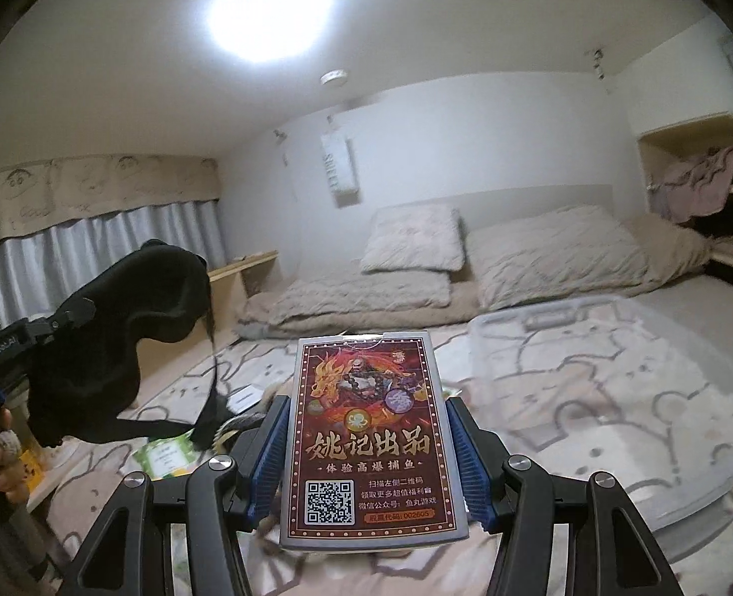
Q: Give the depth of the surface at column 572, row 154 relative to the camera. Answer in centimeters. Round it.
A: From the lens, the surface at column 572, row 154 is about 107 cm away.
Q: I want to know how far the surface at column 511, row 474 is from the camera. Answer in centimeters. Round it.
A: The camera sees the surface at column 511, row 474 at a depth of 6 cm.
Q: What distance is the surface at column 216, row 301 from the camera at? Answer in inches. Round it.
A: Measured from the camera, the surface at column 216, row 301 is 52 in away.
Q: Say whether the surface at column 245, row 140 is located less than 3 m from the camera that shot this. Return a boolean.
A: True
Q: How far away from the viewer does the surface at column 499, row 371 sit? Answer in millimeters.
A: Seen from the camera, the surface at column 499, row 371 lies at a depth of 627 mm.
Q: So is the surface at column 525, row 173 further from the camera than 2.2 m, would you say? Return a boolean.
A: False
